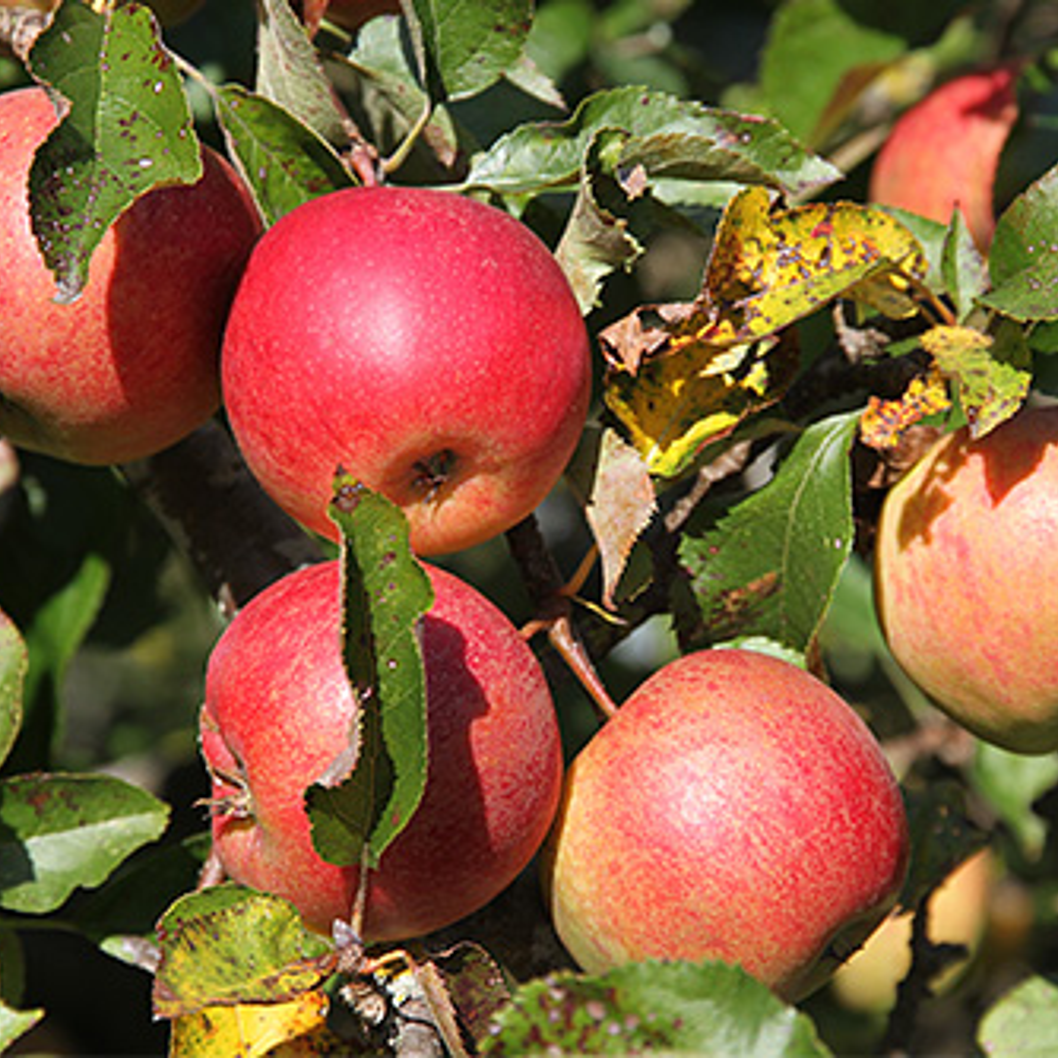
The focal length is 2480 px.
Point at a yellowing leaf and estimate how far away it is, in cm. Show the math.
Location: (803, 264)
Endpoints: (707, 280), (917, 245)
Size in the image = √((917 - 707)² + (280 - 245)²) = 213 px
Real size ≈ 4.5 cm
Distance = focal length · real size / size in the image = 2480 · 4.5 / 213 = 52.4 cm
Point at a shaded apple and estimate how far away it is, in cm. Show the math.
Location: (315, 726)
Endpoints: (207, 698), (552, 815)
Size in the image = √((552 - 207)² + (815 - 698)²) = 364 px
Real size ≈ 7.0 cm
Distance = focal length · real size / size in the image = 2480 · 7.0 / 364 = 47.7 cm
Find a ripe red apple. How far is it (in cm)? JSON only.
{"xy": [83, 343], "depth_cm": 50.1}
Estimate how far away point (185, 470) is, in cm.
60.8
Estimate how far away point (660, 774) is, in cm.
49.7
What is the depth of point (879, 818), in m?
0.505
